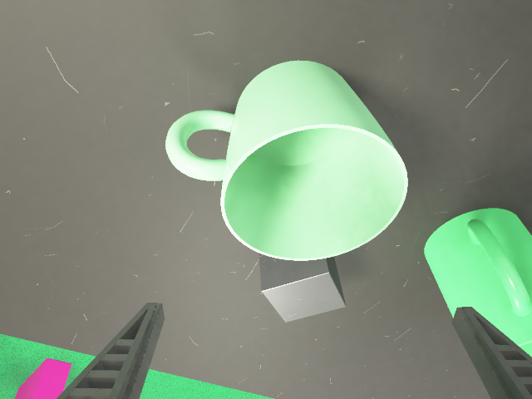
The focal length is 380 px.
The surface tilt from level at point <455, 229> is 90°.
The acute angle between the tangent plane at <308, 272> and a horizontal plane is 90°.
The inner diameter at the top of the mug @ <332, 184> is 8.2 cm.
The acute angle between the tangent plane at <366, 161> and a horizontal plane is 84°.
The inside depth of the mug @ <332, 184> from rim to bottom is 7.1 cm.
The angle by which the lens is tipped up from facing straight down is 44°.
